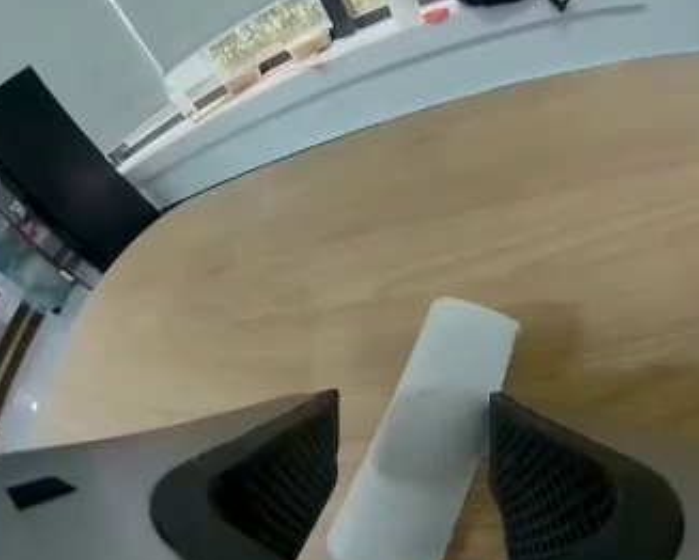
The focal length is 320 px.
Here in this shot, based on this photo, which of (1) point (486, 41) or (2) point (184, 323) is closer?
(2) point (184, 323)

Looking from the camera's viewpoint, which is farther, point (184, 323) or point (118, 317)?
point (118, 317)

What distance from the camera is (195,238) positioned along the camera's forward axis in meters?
0.36

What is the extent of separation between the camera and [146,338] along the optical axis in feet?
0.96

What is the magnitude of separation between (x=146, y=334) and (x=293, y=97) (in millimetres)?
1000

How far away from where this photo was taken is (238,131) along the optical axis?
1191 mm

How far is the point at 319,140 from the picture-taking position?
1168mm

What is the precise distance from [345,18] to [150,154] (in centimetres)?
107.8

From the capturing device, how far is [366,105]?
1.01 m

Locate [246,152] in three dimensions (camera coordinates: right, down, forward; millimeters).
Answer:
(-441, -518, 1277)

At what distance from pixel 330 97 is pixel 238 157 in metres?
0.51

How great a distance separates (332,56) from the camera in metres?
0.90

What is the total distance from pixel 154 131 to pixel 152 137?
0.05 meters

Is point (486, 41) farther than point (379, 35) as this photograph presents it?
No

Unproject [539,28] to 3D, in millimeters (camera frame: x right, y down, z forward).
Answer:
(527, -724, 651)

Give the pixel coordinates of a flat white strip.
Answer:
[447,340]

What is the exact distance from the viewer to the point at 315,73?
3.085 feet

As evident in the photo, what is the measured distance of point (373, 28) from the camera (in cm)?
92.7
